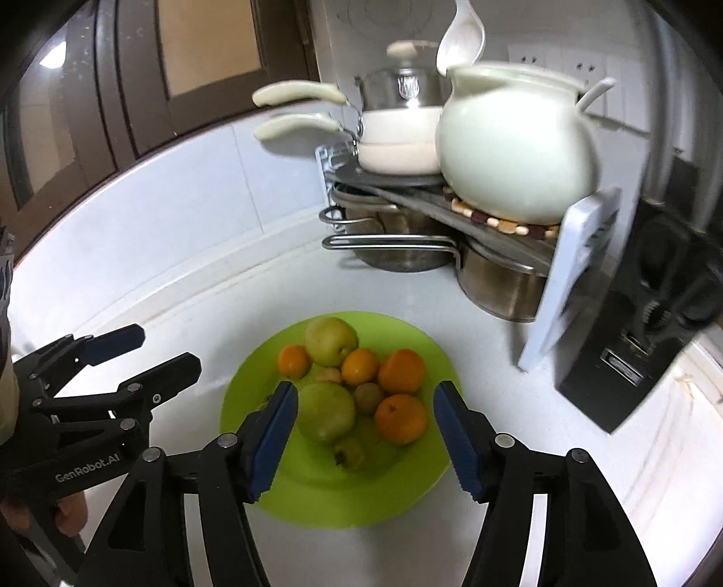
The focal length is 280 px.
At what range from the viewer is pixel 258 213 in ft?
1.402

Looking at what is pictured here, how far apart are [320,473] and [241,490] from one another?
15.7 cm

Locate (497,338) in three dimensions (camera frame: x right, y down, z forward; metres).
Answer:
(0.144, 0.031, 0.280)

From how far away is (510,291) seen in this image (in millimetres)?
269

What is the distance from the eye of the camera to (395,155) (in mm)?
288

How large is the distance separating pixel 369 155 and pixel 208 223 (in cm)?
27.9

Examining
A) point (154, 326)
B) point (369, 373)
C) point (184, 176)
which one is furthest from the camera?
point (154, 326)

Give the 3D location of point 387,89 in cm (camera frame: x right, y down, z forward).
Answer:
(2.5, -26.4, 25.5)

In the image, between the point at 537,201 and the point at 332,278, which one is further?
the point at 332,278

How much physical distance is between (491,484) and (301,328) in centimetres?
26.5

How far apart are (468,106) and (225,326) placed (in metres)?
0.376

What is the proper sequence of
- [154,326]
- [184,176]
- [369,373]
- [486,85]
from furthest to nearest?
[154,326] > [184,176] > [369,373] > [486,85]

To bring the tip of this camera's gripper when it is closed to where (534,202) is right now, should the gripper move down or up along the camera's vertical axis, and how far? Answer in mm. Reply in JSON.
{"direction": "up", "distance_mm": 116}

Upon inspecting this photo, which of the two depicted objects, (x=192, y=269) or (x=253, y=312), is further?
(x=192, y=269)

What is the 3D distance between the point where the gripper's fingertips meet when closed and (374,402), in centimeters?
9.8

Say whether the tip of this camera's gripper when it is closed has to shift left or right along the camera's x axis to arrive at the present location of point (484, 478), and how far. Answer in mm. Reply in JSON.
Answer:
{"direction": "right", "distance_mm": 33}

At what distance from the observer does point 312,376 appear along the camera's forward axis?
269mm

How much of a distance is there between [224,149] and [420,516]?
507mm

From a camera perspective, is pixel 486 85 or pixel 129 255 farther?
pixel 129 255

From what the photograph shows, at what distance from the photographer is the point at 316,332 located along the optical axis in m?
0.256

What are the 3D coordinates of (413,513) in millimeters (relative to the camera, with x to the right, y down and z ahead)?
(35, 151, 166)

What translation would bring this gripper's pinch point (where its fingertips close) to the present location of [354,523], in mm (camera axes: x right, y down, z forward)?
(-9, 110, 22)

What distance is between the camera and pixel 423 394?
231 millimetres

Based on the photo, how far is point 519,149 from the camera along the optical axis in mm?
144

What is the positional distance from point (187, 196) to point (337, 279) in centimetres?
27.9

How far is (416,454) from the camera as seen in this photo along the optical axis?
0.626ft

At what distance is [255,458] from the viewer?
69mm
